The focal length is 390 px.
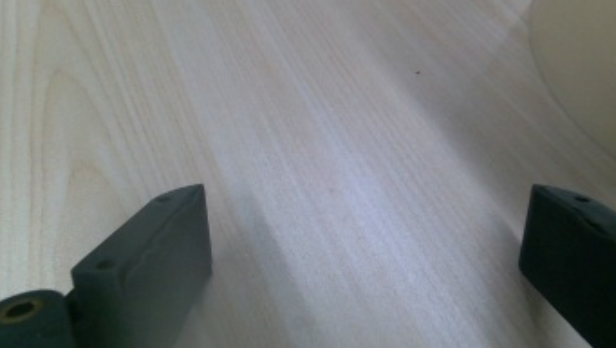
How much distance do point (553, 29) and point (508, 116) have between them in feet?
0.102

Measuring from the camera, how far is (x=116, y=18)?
0.155 meters

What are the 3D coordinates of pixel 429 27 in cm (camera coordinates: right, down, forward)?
(4.5, -5.4, 14.4)

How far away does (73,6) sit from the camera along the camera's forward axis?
0.160 m

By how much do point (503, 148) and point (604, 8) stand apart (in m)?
0.044

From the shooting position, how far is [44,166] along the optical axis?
12.2cm

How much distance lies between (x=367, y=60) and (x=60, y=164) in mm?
103

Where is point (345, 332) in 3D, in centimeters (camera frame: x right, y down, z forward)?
(0.9, 3.8, 9.3)

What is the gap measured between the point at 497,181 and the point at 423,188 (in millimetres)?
22

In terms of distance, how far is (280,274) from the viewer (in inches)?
3.97

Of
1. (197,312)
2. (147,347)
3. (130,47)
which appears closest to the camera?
(147,347)

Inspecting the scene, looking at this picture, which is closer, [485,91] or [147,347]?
[147,347]

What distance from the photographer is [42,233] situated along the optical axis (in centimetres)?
11.0

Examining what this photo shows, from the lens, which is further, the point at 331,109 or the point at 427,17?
the point at 427,17

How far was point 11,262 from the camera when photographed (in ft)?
0.349

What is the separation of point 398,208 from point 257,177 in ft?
0.136

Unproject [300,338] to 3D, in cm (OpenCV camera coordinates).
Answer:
(-0.2, 3.9, 9.3)

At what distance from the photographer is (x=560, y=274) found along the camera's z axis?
0.073m

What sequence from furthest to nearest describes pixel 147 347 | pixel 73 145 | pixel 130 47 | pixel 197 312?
1. pixel 130 47
2. pixel 73 145
3. pixel 197 312
4. pixel 147 347

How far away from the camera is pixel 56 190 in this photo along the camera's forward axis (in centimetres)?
11.7

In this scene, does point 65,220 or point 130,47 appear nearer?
point 65,220

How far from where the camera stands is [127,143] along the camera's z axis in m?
0.124
